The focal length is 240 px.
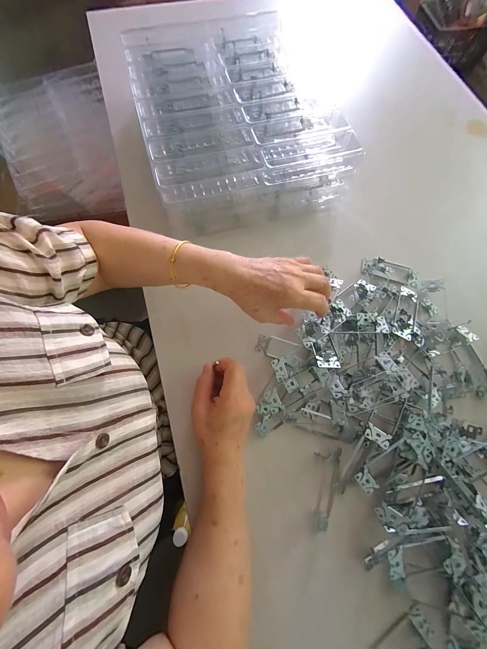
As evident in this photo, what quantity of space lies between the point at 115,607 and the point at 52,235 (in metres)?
0.342

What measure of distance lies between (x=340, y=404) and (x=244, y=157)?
16.68 inches

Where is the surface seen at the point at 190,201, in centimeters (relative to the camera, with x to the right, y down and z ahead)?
(-8.5, -19.6, 38.7)

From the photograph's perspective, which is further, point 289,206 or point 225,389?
point 289,206

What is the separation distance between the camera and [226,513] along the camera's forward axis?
29.0cm

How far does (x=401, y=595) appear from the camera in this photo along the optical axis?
0.309 m

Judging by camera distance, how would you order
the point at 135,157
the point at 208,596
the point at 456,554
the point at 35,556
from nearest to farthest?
1. the point at 35,556
2. the point at 208,596
3. the point at 456,554
4. the point at 135,157

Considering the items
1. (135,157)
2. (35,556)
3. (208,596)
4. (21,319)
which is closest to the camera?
(35,556)

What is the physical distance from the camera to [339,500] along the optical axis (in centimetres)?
34.2

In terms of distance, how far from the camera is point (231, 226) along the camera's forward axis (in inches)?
18.02

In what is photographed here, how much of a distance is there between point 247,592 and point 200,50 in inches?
34.53

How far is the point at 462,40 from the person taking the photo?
1470mm

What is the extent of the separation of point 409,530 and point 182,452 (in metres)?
0.319

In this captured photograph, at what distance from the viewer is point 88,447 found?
20.6cm

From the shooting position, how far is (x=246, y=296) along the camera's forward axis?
308mm

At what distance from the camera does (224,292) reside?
1.032 feet

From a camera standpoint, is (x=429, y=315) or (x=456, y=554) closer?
(x=456, y=554)

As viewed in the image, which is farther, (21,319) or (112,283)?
(112,283)

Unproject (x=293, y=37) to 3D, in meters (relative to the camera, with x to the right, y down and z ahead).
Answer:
(0.152, -0.880, 0.742)

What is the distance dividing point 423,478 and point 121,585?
372mm

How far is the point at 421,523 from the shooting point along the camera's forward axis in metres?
0.310

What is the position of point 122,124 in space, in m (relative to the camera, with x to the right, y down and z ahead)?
(-0.268, -0.446, 0.537)

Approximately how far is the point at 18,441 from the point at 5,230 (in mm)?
186
